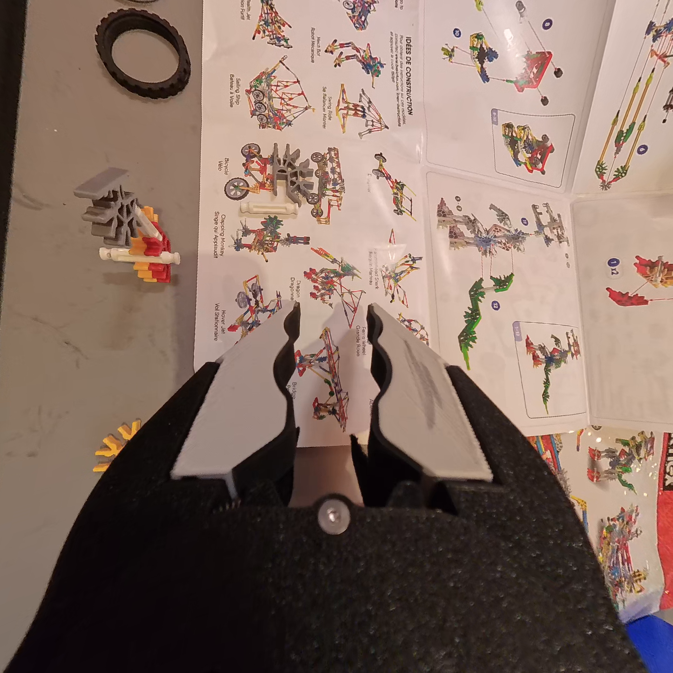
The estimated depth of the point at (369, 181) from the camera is 19 centimeters.
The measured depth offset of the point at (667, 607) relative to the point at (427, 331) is 5 centimeters.
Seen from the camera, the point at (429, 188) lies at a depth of 20 centimeters.
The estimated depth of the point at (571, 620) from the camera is 4 centimeters.
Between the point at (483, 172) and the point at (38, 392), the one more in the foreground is the point at (38, 392).
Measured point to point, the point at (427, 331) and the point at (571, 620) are 15 centimeters apart.
